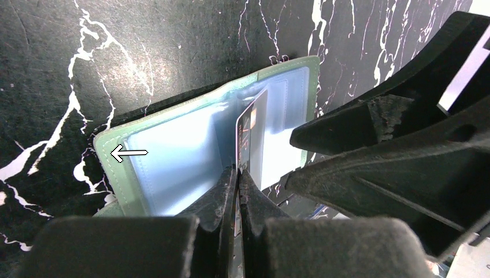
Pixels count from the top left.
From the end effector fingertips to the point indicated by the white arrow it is 7 centimetres.
